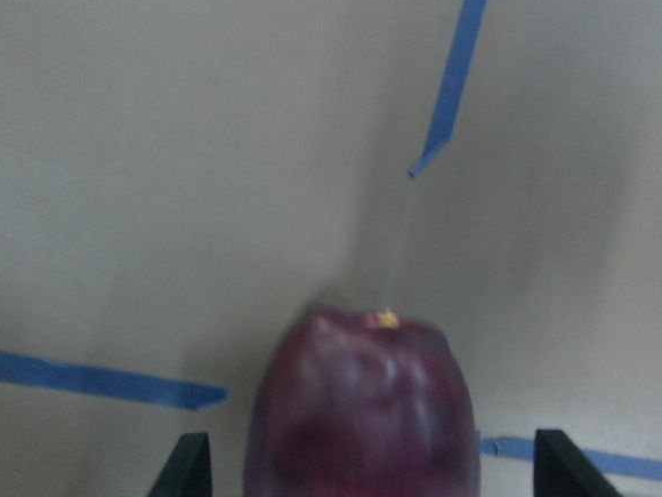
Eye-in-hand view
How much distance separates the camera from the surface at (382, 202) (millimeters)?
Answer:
~228 millimeters.
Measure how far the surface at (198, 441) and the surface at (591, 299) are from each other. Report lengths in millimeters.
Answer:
~195 millimeters.
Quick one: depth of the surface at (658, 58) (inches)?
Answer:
~9.9 inches.
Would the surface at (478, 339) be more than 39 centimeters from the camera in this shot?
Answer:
No.
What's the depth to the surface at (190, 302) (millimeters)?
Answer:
~211 millimeters.
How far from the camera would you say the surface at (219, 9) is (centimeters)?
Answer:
~21.1 centimeters.
